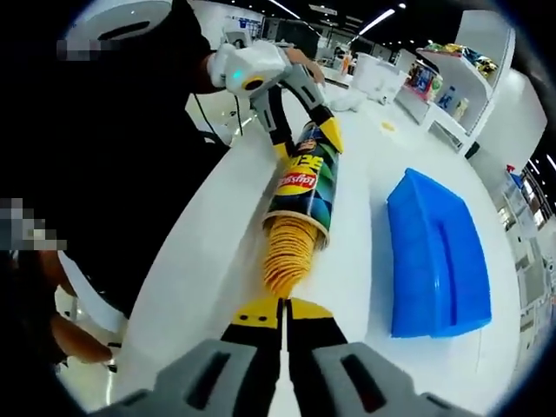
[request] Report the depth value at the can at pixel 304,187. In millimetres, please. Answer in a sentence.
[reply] The depth of the can at pixel 304,187 is 168 mm.
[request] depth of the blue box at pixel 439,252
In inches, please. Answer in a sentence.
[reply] Along the camera's viewing axis, the blue box at pixel 439,252 is 9.1 in out.
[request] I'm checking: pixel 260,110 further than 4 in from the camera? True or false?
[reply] True
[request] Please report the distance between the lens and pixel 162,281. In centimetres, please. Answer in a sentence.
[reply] The estimated depth of pixel 162,281 from the camera is 14.8 cm.
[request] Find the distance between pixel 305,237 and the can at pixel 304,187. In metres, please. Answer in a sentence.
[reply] The distance from pixel 305,237 to the can at pixel 304,187 is 0.047 m.
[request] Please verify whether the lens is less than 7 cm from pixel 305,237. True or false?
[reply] False
